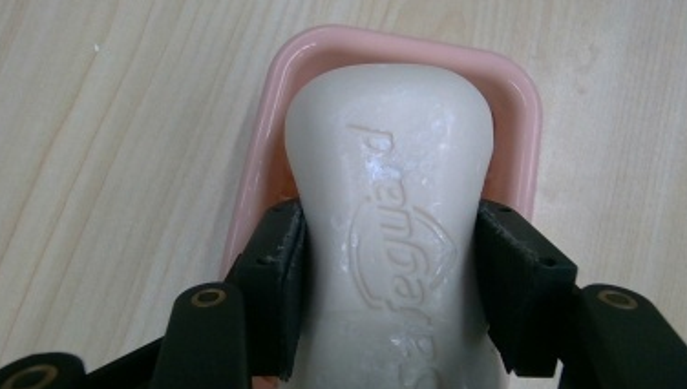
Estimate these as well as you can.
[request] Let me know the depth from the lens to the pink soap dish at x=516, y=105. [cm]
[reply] 11.9
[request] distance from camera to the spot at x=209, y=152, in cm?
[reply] 15.2
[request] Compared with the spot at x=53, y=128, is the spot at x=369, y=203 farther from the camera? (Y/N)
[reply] N
